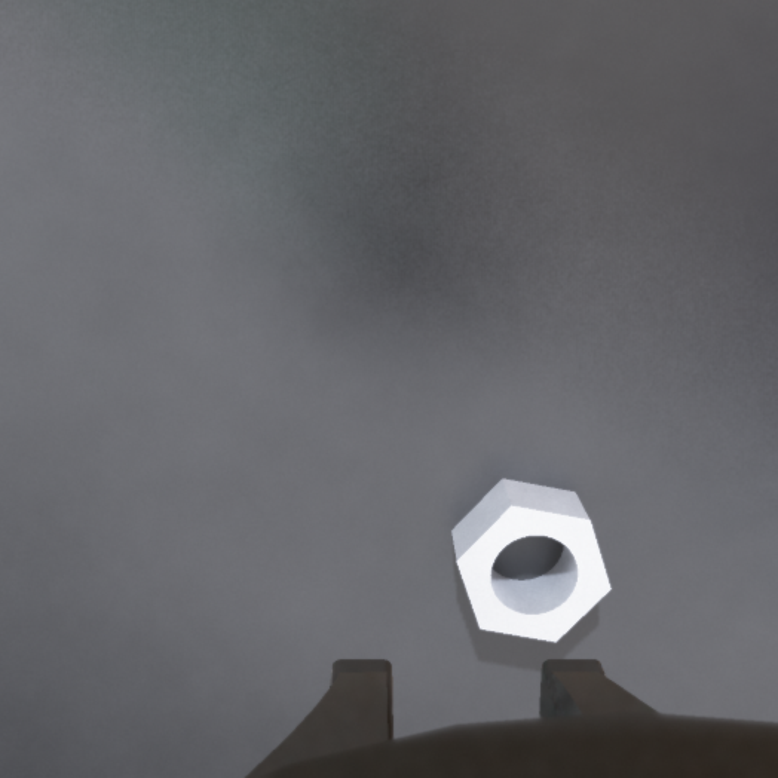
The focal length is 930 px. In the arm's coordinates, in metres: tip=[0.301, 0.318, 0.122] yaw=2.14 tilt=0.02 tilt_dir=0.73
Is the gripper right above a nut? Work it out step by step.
Nut: at (545, 593)
Going straight down, the gripper lands at: (421, 395)
Gap right in the image: about 0.030 m
Gap up in the image: about -0.048 m
Image right, in the arm's axes = (cos(yaw), sin(yaw)) = (cos(2.14), sin(2.14)) = (-0.539, 0.842)
Image up, in the arm's axes = (-sin(yaw), cos(yaw)) = (-0.842, -0.539)
Move = gap right * image right + gap up * image up = 0.030 * (-0.539, 0.842) + (-0.048) * (-0.842, -0.539) = (0.024, 0.051) m
Target = tip + move = (0.301, 0.318) + (0.024, 0.051) = (0.325, 0.369) m
Distance to move = sqrt(0.024^2 + 0.051^2) = 0.056 m
Lined up (within 0.02 m)? 0.056 >= 0.02, so no
